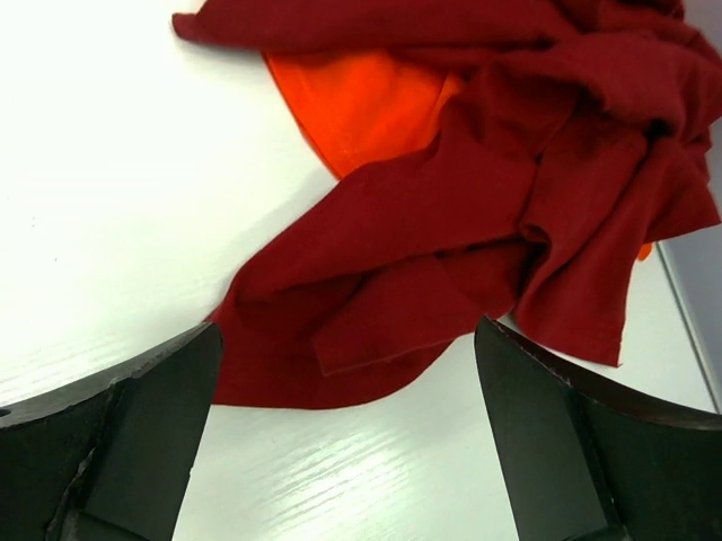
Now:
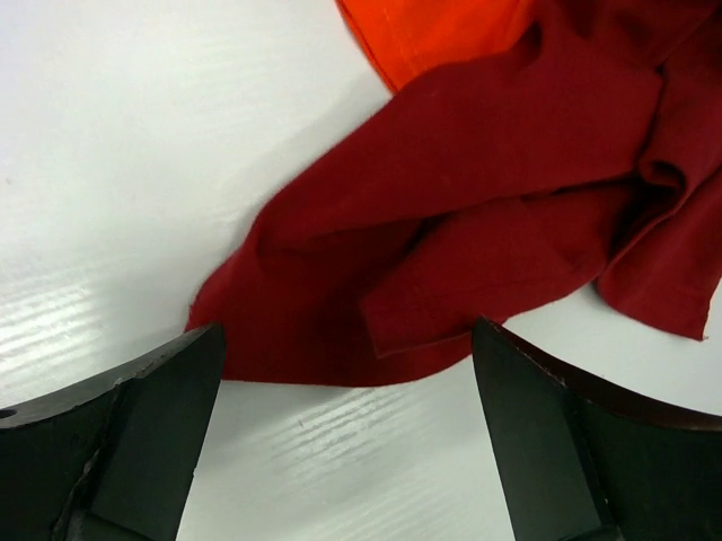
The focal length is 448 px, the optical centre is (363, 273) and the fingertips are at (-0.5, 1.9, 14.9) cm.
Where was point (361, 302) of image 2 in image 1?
[313, 336]
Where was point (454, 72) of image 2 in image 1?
[376, 168]
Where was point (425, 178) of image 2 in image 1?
[355, 245]
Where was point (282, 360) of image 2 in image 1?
[258, 387]
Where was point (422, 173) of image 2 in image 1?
[352, 241]
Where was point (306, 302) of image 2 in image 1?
[274, 341]
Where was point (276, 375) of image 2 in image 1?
[254, 400]
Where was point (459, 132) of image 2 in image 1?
[378, 211]
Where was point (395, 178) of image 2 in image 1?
[333, 246]
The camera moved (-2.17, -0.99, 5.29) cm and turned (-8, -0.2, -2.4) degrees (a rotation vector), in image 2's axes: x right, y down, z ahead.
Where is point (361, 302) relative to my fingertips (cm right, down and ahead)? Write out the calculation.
Match in image 1: (313, 336)
Lens distortion: small
Without the rotation = (313, 336) rotated by (8, 0.2, 2.4) degrees = (314, 271)
Shift in x = 314 - 361 = -47 px
Pixels from centre = 314 - 363 = -49 px
Depth = (focal length * move right - pixels from centre * move ahead) / shift = (448 * (-2.17) - (-49) * 5.29) / (-47) = (-972.16 - (-259.21)) / (-47) = -712.95 / (-47) = 15.2 cm
Right of the camera = (x - centre x) * depth / focal length = (361 - 363) * 15.2 / 448 = -0.1 cm
Down from the camera = (y - centre y) * depth / focal length = (302 - 273) * 15.2 / 448 = 1.0 cm
From the fingertips = (right, down, depth) - fingertips = (-0.1, 1.0, 15.2) - (-0.5, 1.9, 14.9) = (0.4, -0.9, 0.3) cm
Would the fingertips close on that exact spot? maybe
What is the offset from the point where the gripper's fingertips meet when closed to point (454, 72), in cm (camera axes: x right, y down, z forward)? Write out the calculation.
Match in image 1: (376, 168)
Lens distortion: small
Without the rotation = (376, 168) rotated by (8, 0.2, 2.4) degrees = (384, 100)
Shift in x = 384 - 454 = -70 px
Pixels from centre = 384 - 363 = 21 px
Depth = (focal length * move right - pixels from centre * move ahead) / shift = (448 * (-2.17) - 21 * 5.29) / (-70) = (-972.16 - 111.09) / (-70) = -1083.25 / (-70) = 15.5 cm
Right of the camera = (x - centre x) * depth / focal length = (454 - 363) * 15.5 / 448 = 3.1 cm
Down from the camera = (y - centre y) * depth / focal length = (72 - 273) * 15.5 / 448 = -7.0 cm
From the fingertips = (right, down, depth) - fingertips = (3.1, -7.0, 15.5) - (-0.5, 1.9, 14.9) = (3.6, -8.9, 0.6) cm
Would the fingertips close on that exact spot? no
